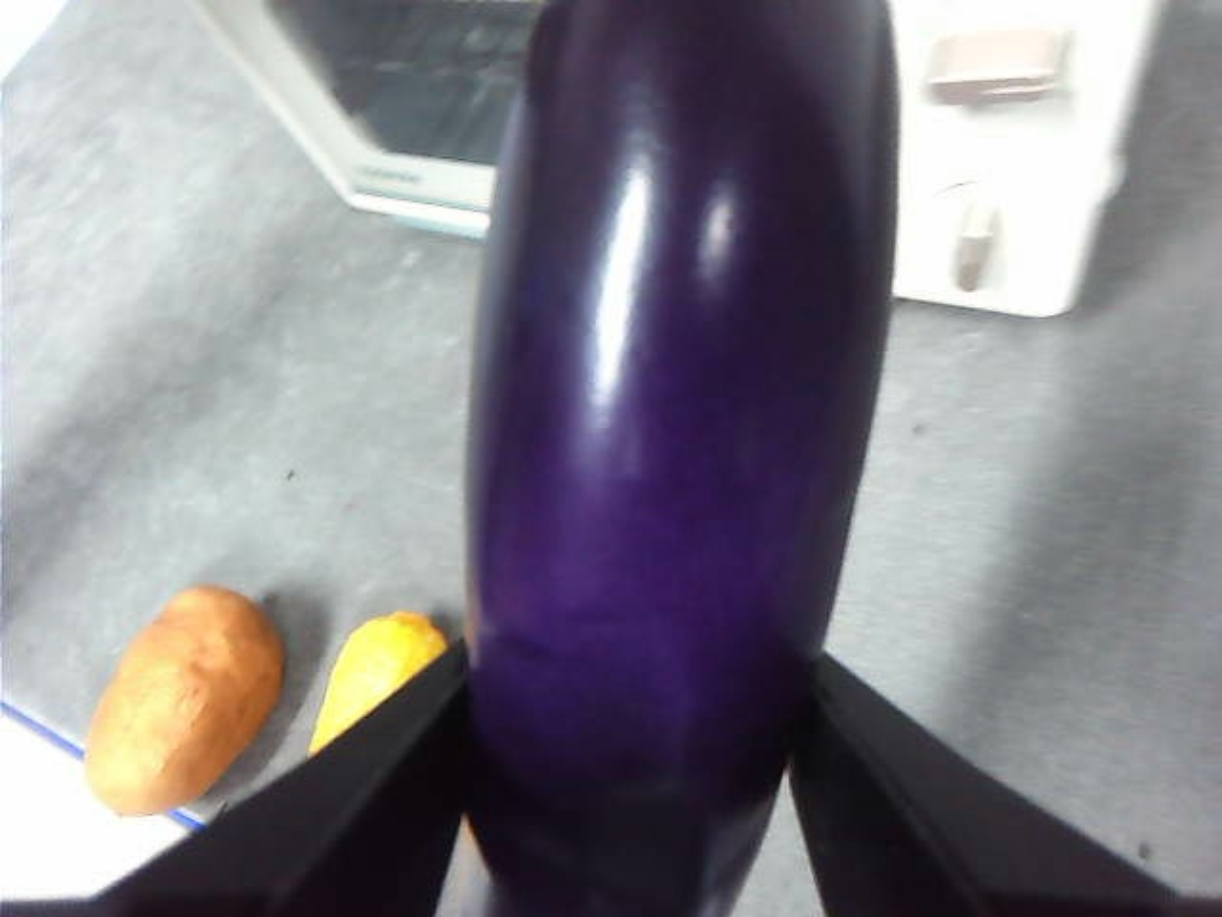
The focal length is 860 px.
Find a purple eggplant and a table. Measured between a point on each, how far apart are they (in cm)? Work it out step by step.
Purple eggplant: pixel (678, 383), depth: about 7.4 cm
Table: pixel (1070, 575), depth: about 31.7 cm
Difference across the image: about 16.6 cm
Depth difference = 31.7 - 7.4 = 24.3 cm
Straight-line distance = sqrt(difference across the image^2 + depth difference^2) = sqrt(16.6^2 + 24.3^2) = 29.4 cm
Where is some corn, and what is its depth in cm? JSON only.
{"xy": [377, 669], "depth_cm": 33.6}
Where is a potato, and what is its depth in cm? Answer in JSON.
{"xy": [184, 698], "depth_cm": 34.2}
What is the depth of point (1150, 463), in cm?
32.7
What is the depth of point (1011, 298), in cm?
33.0
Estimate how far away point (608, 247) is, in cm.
7.3
